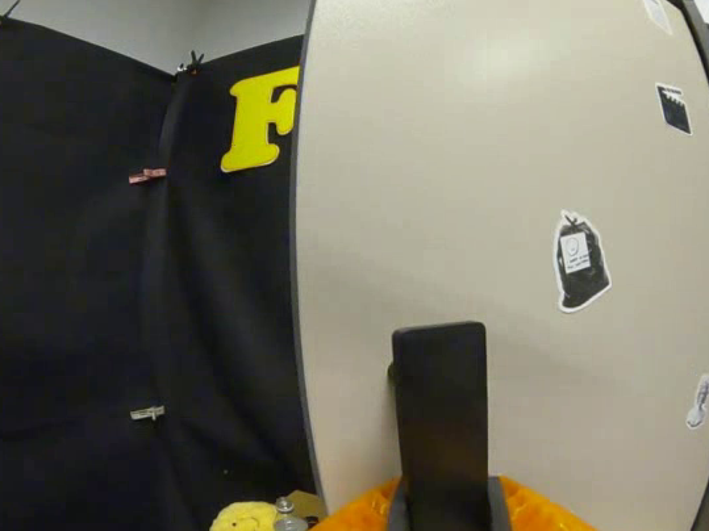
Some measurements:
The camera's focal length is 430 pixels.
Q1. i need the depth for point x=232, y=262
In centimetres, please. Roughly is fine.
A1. around 100 cm

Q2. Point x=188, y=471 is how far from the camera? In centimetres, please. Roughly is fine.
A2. around 96 cm

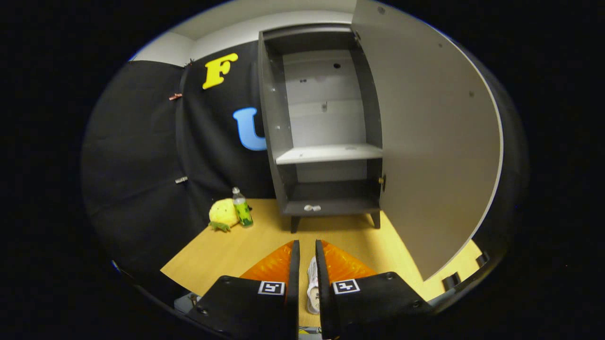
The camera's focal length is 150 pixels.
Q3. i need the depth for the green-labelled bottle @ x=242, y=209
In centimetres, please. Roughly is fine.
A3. around 58 cm

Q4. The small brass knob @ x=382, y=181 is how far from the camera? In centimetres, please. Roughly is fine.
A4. around 42 cm

